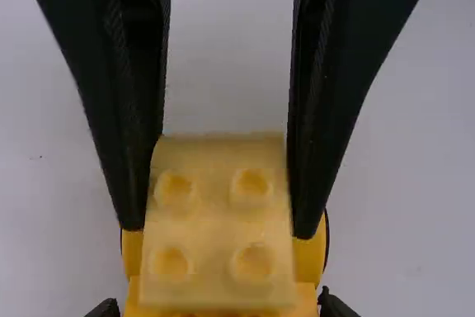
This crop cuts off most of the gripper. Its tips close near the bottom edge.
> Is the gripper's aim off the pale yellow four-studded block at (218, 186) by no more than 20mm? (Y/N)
N
